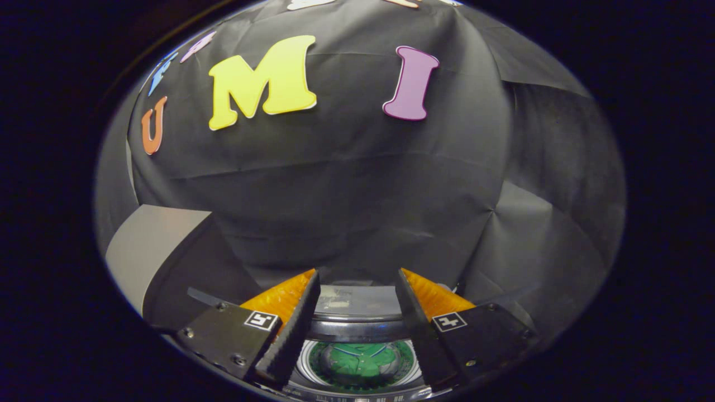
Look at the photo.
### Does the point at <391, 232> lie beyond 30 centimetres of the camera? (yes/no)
Yes

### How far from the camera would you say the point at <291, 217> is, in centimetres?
Roughly 50.7 centimetres

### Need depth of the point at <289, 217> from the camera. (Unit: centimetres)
Roughly 50.6 centimetres

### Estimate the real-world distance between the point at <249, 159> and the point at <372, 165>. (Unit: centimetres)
Roughly 33.2 centimetres

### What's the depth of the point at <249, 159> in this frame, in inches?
Roughly 15.7 inches

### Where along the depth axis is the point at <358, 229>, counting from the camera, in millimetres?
Roughly 545 millimetres

